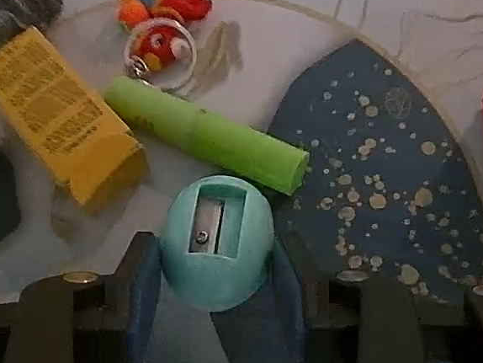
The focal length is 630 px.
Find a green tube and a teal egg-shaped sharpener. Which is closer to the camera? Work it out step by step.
Green tube: at (195, 130), depth ~ 22.7 cm
Teal egg-shaped sharpener: at (219, 226), depth ~ 14.2 cm
Depths: 14.2 < 22.7
Answer: teal egg-shaped sharpener
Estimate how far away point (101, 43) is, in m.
0.276
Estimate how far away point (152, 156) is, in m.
0.241
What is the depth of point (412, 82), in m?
0.240
